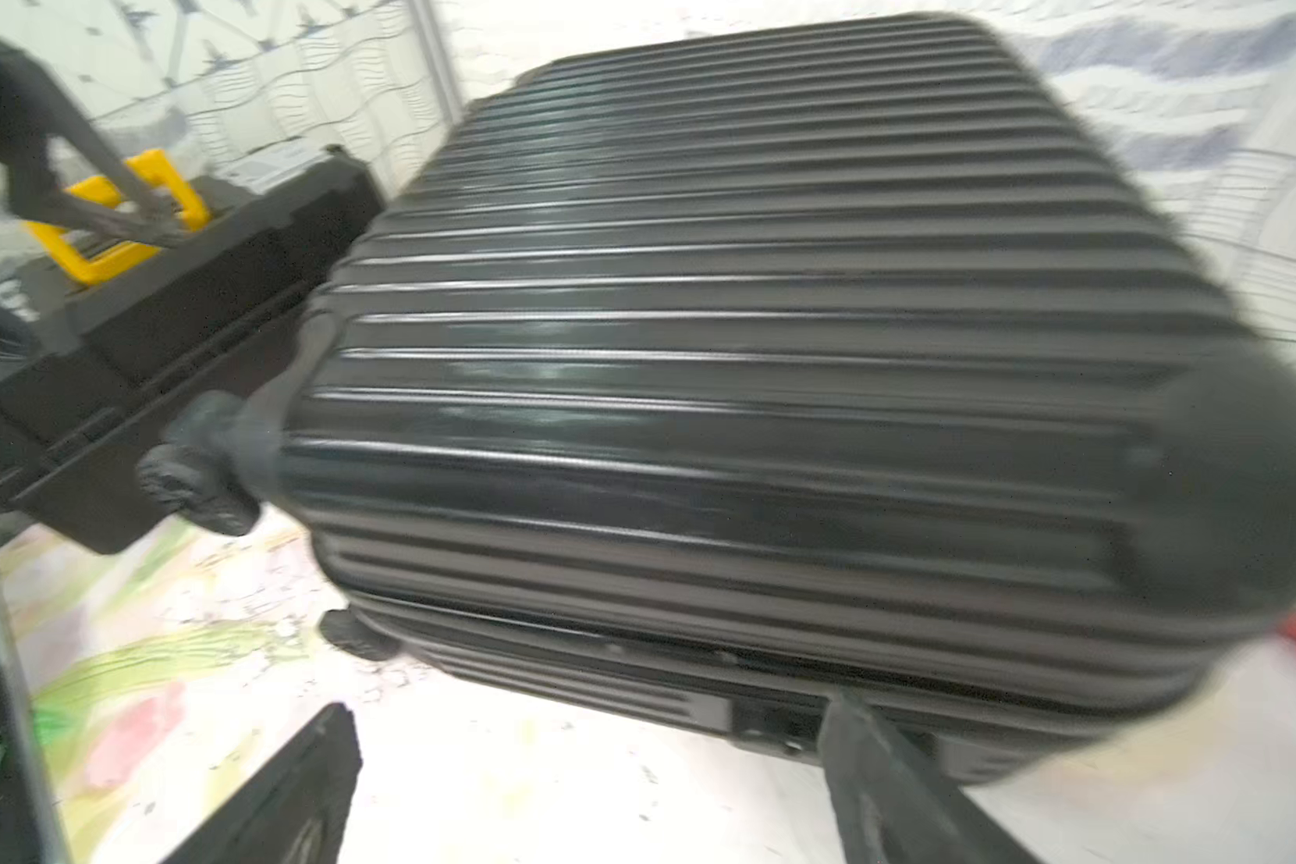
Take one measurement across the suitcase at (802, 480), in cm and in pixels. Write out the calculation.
Physical span: about 36.5 cm
Edges: (445, 145), (1082, 742)
Apparent span = sqrt((1082 - 445)^2 + (742 - 145)^2) = 873 px
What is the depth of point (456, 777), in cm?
30.9
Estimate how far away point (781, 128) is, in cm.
24.7
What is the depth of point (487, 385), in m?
0.171
